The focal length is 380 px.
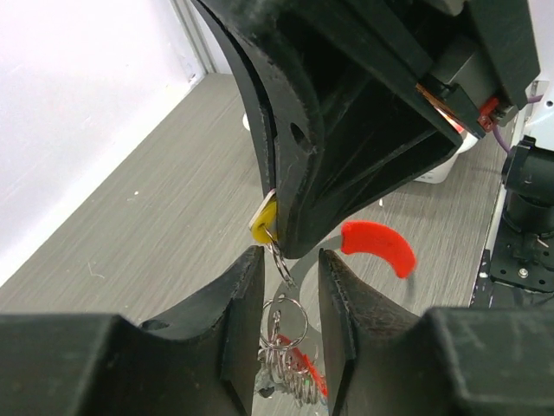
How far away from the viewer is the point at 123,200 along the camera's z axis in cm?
72.3

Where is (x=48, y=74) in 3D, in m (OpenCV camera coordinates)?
(-0.406, -0.239, 0.684)

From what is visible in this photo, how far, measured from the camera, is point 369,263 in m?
0.495

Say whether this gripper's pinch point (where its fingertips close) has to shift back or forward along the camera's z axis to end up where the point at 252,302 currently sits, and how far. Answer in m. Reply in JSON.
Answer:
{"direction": "back", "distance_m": 0.041}

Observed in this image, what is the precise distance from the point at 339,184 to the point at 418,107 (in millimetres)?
40

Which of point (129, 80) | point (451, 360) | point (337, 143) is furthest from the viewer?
point (129, 80)

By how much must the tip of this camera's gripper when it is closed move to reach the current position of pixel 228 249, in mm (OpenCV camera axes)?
(-79, 44, 428)

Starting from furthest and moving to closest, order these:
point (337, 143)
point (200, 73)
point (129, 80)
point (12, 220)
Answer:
point (200, 73), point (129, 80), point (12, 220), point (337, 143)

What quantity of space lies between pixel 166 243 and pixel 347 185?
540mm

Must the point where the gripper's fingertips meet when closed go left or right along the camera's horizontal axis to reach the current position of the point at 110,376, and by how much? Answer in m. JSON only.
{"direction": "left", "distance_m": 0.020}

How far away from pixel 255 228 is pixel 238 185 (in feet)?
1.737

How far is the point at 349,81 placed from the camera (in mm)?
81

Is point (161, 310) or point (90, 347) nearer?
point (90, 347)

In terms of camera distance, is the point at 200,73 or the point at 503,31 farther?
the point at 200,73

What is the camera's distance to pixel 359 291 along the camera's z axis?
94 millimetres

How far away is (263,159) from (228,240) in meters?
0.469

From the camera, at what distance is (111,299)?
57.7cm

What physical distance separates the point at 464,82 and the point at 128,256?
619 mm

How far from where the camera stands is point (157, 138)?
2.719ft

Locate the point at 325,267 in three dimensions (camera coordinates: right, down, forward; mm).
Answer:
(16, 19, 118)

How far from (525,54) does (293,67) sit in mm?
60

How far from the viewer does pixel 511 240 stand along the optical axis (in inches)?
17.70

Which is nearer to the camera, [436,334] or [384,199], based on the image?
[436,334]

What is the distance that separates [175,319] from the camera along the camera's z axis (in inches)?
3.05

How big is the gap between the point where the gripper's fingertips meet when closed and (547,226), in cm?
41.8

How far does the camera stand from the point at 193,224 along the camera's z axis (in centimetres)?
63.2

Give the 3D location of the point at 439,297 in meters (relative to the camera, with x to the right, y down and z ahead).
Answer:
(0.196, 0.108, 0.439)
